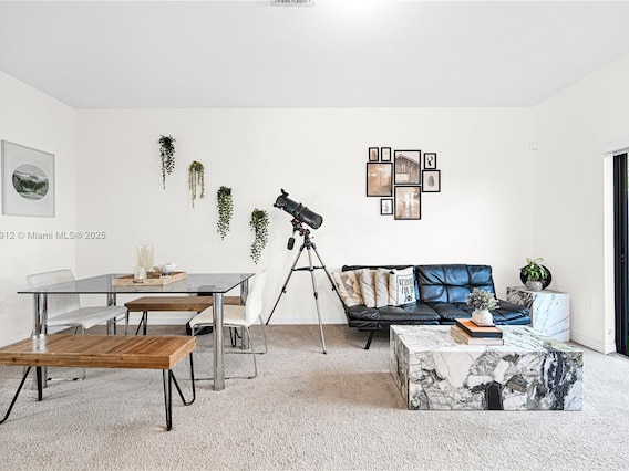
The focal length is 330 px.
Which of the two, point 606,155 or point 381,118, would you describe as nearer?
point 606,155

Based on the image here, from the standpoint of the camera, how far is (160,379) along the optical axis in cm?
270

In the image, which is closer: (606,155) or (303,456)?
(303,456)

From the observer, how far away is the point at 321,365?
296 centimetres

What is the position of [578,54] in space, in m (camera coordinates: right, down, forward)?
(2.40, -1.64, 3.00)

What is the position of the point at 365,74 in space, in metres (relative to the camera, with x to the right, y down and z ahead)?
(0.53, -1.64, 3.39)

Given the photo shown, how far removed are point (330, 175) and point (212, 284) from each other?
2.25 m

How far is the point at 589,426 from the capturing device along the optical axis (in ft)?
6.60

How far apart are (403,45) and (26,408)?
396 cm

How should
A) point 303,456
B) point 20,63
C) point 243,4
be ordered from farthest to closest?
point 20,63, point 243,4, point 303,456

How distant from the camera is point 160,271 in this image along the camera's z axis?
3.05 meters

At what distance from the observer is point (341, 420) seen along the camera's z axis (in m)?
2.09

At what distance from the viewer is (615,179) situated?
324 cm

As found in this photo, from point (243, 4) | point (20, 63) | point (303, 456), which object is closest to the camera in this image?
point (303, 456)

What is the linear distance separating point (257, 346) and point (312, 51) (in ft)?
9.49

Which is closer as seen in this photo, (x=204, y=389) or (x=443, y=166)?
(x=204, y=389)

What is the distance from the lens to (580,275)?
11.5 feet

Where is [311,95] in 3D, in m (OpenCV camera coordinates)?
(-0.03, -1.64, 3.90)

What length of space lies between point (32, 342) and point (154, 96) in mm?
2870

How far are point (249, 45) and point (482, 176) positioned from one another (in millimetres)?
3199

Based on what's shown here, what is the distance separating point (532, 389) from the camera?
86.1 inches

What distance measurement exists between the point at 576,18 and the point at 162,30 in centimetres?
319

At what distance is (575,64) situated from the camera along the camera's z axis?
3189mm
